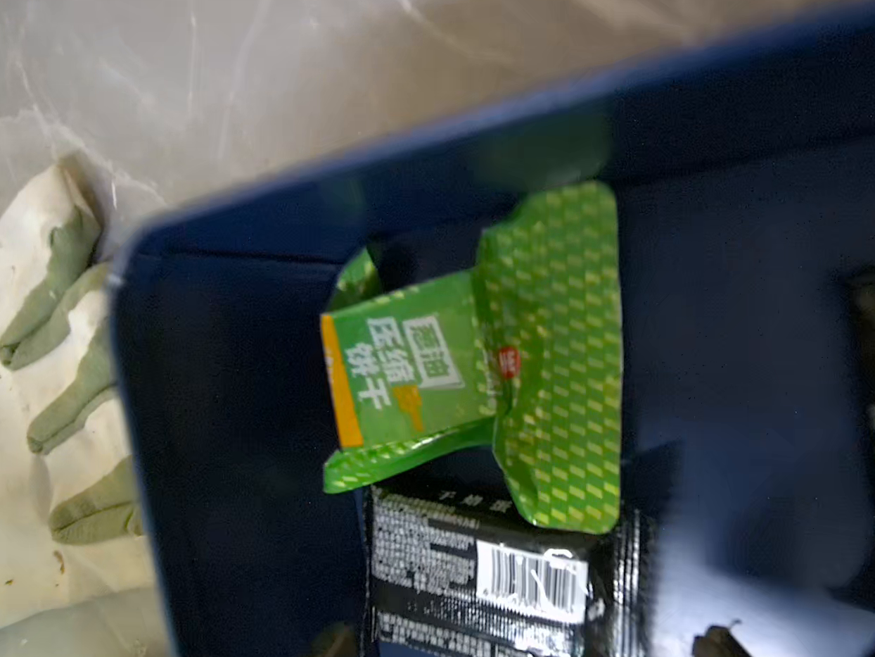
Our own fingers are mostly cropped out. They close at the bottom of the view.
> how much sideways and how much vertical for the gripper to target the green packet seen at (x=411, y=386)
0.9 inches left, 1.5 inches up
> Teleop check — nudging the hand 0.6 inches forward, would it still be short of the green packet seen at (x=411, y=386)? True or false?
true
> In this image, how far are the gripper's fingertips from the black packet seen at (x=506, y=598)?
around 0.8 inches
